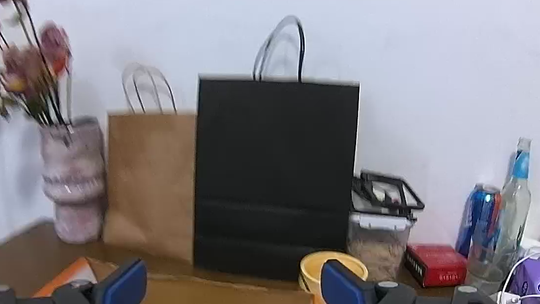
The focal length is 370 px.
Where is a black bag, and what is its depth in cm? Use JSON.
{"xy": [273, 144], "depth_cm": 55.7}
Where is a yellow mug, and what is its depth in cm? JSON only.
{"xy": [312, 264], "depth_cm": 50.6}
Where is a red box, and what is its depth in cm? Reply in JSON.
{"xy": [435, 264], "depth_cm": 55.5}
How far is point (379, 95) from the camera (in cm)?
60.2
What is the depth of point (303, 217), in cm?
56.9
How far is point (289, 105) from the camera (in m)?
0.538
